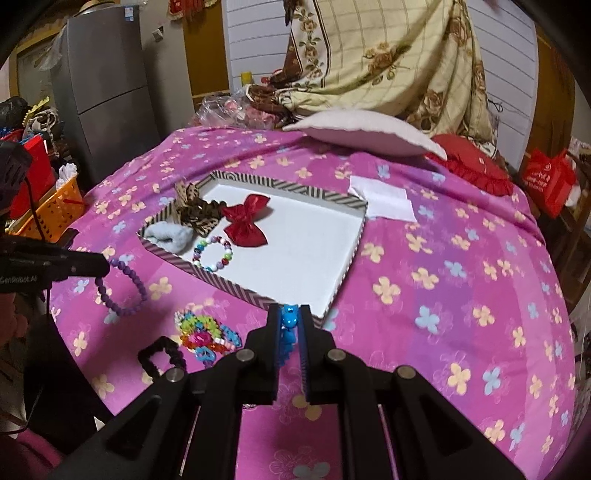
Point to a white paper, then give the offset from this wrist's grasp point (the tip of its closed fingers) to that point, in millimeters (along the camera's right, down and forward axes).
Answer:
(384, 201), offset (191, -136, 271)

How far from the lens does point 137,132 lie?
112.4 centimetres

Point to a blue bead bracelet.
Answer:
(287,330)

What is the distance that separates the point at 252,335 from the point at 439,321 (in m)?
0.262

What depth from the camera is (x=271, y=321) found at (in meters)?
0.104

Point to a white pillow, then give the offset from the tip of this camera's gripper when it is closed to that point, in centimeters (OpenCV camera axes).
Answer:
(366,131), offset (19.9, -33.4, 34.4)

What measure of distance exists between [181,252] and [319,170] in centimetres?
36.1

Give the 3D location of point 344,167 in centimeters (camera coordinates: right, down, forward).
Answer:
(14.6, -21.0, 51.5)

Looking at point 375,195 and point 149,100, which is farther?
point 149,100

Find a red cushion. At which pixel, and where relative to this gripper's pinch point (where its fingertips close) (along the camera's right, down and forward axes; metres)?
(470, 167), offset (0.552, -0.293, 0.342)

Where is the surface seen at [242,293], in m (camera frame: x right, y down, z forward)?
(-0.049, 0.047, 0.257)

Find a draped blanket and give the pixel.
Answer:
[387, 55]

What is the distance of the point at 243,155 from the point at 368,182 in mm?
334

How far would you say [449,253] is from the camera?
1.027 ft

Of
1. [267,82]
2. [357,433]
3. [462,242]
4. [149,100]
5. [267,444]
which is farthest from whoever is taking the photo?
[149,100]

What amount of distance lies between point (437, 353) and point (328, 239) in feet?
0.750

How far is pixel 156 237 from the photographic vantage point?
32.3cm

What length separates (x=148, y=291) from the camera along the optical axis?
0.290 metres

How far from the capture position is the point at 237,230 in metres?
0.341

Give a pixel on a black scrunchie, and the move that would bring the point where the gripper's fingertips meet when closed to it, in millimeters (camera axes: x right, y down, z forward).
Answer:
[163, 356], offset (-147, 88, 93)

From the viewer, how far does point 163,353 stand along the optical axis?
8.82 inches

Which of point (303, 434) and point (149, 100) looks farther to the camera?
point (149, 100)

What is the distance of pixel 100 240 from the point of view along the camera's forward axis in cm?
37.9
